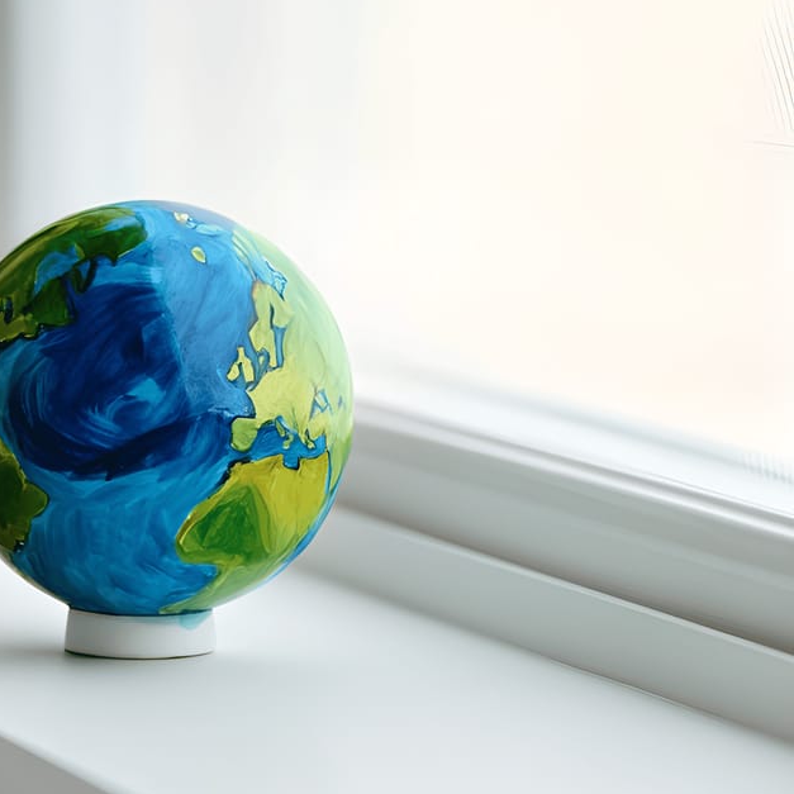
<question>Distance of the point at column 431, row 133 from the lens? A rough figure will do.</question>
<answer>I'd say 71 cm.</answer>
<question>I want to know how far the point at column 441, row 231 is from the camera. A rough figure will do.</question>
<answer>71 cm.</answer>
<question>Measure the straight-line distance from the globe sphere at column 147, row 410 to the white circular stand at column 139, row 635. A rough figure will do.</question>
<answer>About 6 cm, straight-line.</answer>
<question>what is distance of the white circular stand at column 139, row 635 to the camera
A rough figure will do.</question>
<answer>That's 63 cm.</answer>
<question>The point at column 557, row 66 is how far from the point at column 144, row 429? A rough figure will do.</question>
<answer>I get 15 cm.</answer>
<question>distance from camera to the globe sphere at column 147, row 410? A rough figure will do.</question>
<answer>The globe sphere at column 147, row 410 sits about 59 cm away.</answer>
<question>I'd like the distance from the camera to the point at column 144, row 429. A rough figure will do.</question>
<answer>About 59 cm from the camera.</answer>
